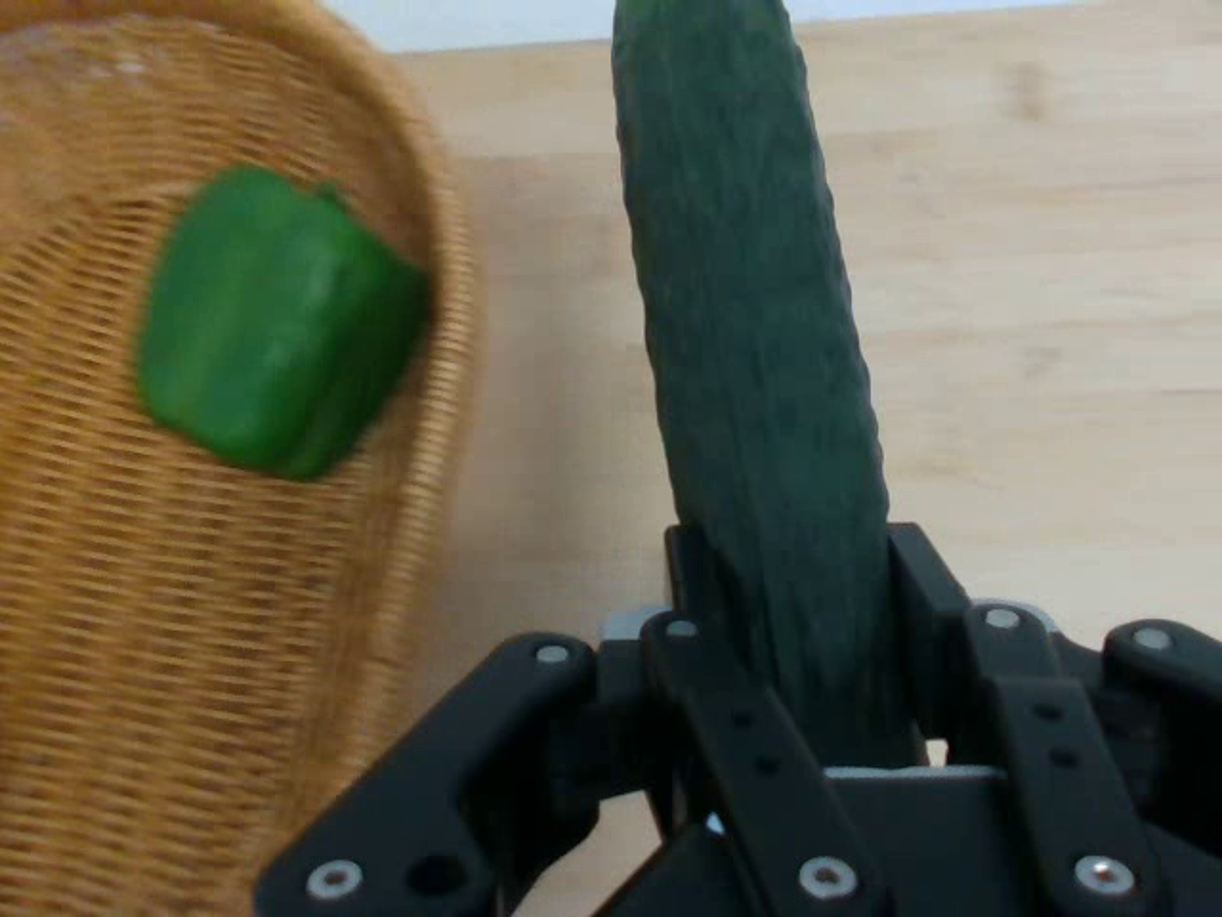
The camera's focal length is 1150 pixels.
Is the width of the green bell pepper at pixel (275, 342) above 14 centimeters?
no
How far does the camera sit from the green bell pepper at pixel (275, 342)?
About 312 millimeters from the camera.
